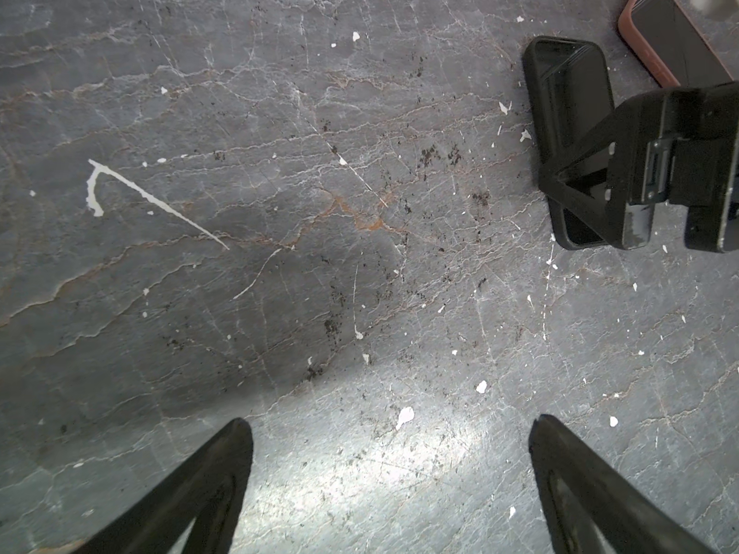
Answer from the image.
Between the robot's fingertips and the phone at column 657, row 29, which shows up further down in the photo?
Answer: The robot's fingertips are further down in the photo.
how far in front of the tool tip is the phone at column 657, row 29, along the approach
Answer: 0.278 m in the pointing direction.
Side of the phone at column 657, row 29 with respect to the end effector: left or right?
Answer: Going by the photo, right.
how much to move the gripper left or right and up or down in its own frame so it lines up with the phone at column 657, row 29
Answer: It's 0.240 m to the right and 0.139 m up in the gripper's frame.
